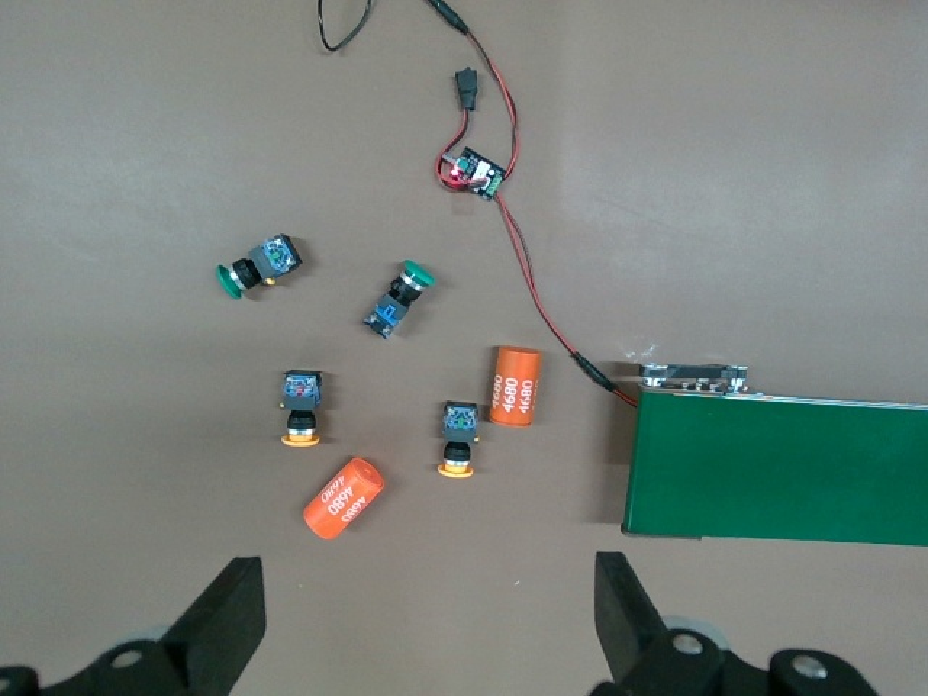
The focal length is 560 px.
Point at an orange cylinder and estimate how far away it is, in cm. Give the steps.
Location: (355, 485)
Edges: (312, 529), (373, 468)
Size in pixels = sqrt((373 - 312)^2 + (529 - 468)^2) = 86 px
Actual size: about 9.2 cm
Distance = focal length * actual size / size in pixels = 560 * 9.2 / 86 = 59.9 cm
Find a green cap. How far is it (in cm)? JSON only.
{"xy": [421, 276], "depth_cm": 56.5}
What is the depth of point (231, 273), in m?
0.56
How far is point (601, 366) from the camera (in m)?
0.62
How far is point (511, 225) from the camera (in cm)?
59.3
